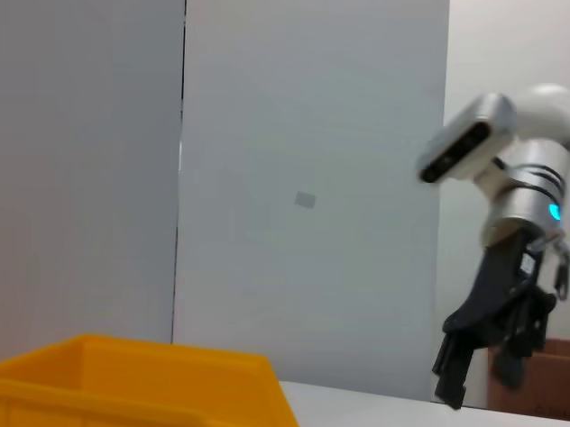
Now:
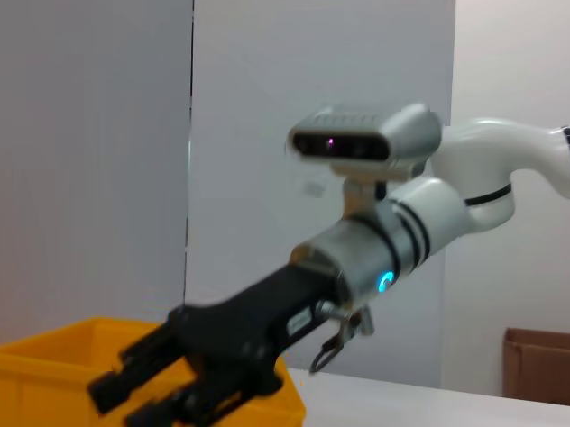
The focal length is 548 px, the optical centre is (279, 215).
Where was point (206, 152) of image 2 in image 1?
[196, 161]
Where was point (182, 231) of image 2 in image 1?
[172, 240]
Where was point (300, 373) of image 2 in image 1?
[294, 386]
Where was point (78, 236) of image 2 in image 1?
[66, 249]
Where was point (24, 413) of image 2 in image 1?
out of view
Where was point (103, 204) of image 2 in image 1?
[92, 215]
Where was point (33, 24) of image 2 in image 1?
[23, 33]
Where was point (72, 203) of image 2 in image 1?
[61, 215]
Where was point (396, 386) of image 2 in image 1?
[388, 399]
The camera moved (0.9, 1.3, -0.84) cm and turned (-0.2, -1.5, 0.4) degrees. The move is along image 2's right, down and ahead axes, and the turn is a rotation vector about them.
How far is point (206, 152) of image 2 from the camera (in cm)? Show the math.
Match in image 1: (196, 161)
Lens distortion: small
With the camera's turn undone = (196, 161) rotated by (0.2, 1.5, -0.4) degrees = (210, 160)
Parallax in y = 160 - 152 = 8 px, too small to triangulate
Depth by eye ~ 86.0 cm
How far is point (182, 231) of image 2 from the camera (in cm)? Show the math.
Match in image 1: (172, 240)
Lens distortion: small
With the camera's turn undone = (172, 240) rotated by (0.2, 1.5, -0.4) degrees = (187, 239)
Parallax in y = 239 - 231 = 8 px, too small to triangulate
Depth by eye ~ 85.5 cm
